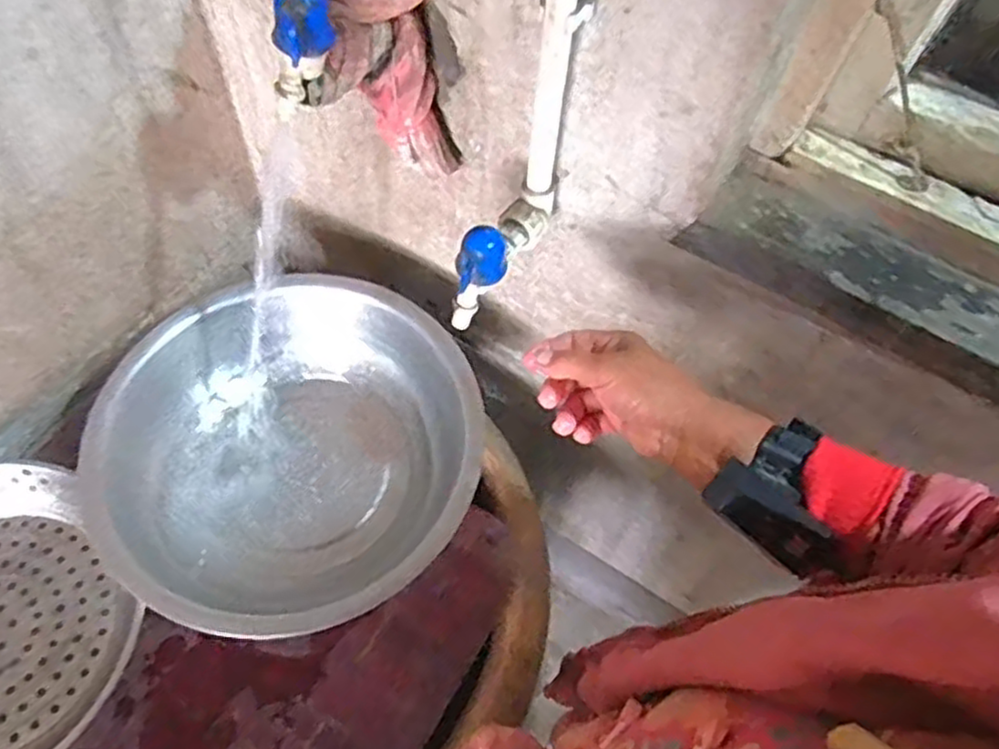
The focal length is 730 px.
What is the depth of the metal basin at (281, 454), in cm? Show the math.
Edge pixels: (78, 454), (481, 454)
True size ≈ 41.6 cm
Size in pixels = 481 - 78 = 403 px
Distance = focal length * true size / size in pixels = 730 * 41.6 / 403 = 75.4 cm
